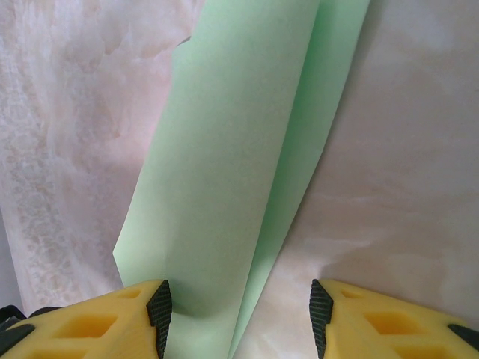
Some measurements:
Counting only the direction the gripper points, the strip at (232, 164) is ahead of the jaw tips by 0.028m.
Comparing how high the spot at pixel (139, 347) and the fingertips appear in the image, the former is lower.
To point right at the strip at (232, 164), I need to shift 0.003m to the left and 0.033m up.
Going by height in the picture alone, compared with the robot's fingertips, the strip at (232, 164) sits higher.
